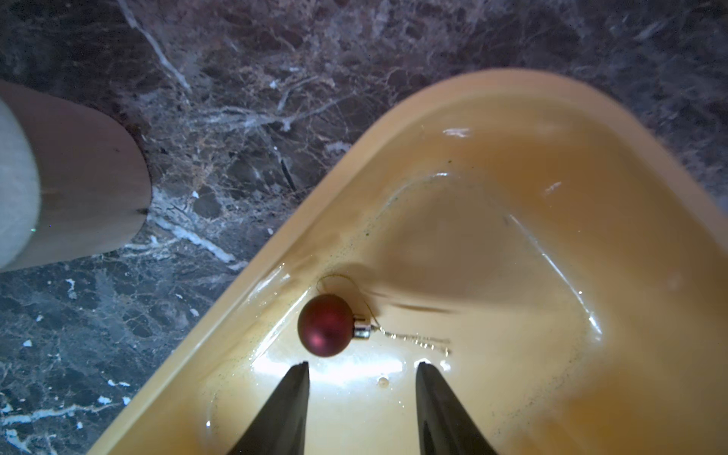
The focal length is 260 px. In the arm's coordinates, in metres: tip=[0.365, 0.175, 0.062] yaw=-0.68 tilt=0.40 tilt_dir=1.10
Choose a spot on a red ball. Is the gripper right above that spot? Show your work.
Red ball: pixel (327, 316)
Going straight down, the gripper lands at: (369, 327)
Gap right in the image ~ -0.019 m
Gap up in the image ~ 0.012 m
Image right, in the arm's axes = (cos(yaw), sin(yaw)) = (cos(-0.68), sin(-0.68)) = (0.778, -0.629)
Image up, in the arm's axes = (-sin(yaw), cos(yaw)) = (0.629, 0.778)
Move = gap right * image right + gap up * image up = -0.019 * (0.778, -0.629) + 0.012 * (0.629, 0.778) = (-0.007, 0.021) m
Goal = tip + move = (0.365, 0.175) + (-0.007, 0.021) = (0.358, 0.196) m
Length of the move = sqrt((-0.007)**2 + 0.021**2) = 0.022 m
Lined up (within 0.02 m)? 0.022 >= 0.02, so no
